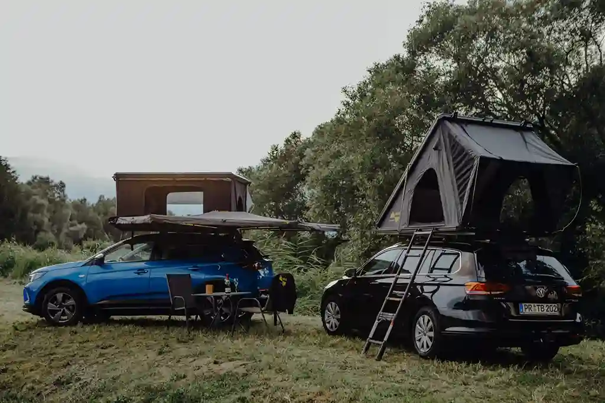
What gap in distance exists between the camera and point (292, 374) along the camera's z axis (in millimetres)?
7109

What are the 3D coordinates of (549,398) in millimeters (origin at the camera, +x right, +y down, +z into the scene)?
(2302, 1837, 6375)

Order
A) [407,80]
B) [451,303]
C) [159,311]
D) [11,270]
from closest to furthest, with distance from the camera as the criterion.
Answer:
[451,303], [159,311], [407,80], [11,270]

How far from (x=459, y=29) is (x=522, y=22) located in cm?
140

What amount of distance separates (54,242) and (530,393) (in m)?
23.6

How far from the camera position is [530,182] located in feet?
31.3

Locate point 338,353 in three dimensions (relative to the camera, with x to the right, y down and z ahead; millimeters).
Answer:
(452, 1919, 8656)

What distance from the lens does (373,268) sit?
1001cm

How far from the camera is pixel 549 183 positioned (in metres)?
9.24

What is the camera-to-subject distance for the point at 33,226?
4128cm

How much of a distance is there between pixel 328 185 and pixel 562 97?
22.6 ft

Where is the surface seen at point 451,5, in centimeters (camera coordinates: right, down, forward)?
(374, -494, 1719)

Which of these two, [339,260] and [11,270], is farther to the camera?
[11,270]

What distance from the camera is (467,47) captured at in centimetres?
1580

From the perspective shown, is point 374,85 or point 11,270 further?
point 11,270

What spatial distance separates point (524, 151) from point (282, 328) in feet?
15.4

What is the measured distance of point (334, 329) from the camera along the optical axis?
10414mm

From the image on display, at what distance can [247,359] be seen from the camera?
7.94 m

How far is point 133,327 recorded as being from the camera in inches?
422

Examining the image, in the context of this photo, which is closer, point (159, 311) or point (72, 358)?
point (72, 358)

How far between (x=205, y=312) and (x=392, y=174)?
7.37 metres

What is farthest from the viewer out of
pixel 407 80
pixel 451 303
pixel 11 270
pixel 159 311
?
pixel 11 270

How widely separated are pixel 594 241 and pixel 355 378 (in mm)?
9874
